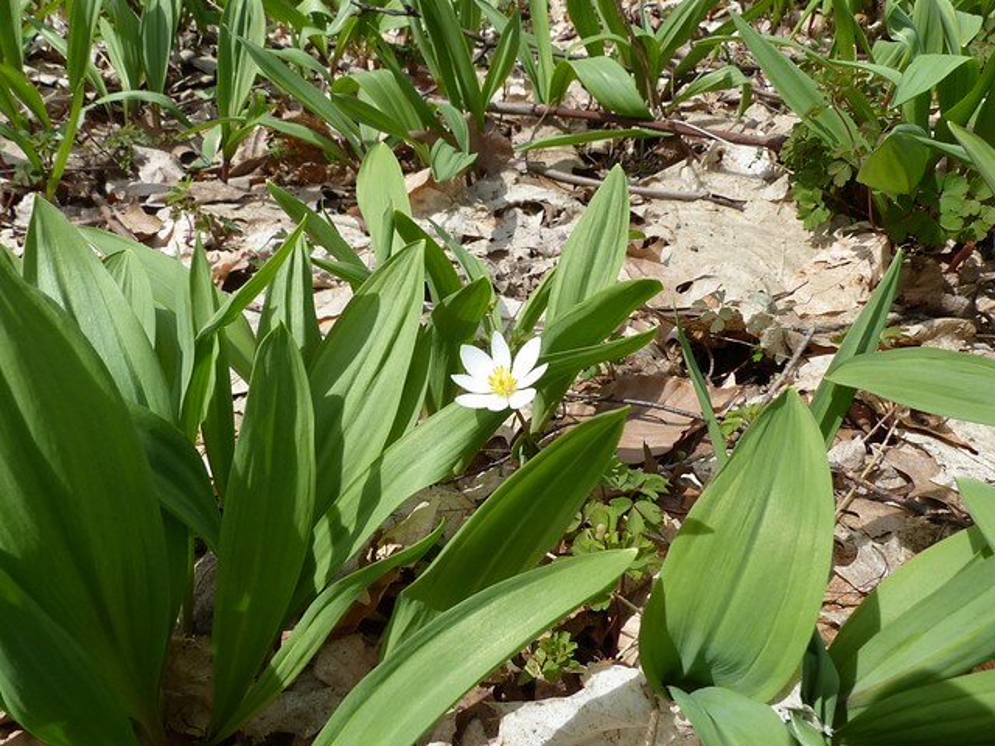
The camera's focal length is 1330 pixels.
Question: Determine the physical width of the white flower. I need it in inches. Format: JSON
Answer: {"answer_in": 1.5}

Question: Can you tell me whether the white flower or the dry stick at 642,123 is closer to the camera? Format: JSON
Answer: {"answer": "white flower"}

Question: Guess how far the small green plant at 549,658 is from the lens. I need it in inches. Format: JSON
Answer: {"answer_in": 20.7}

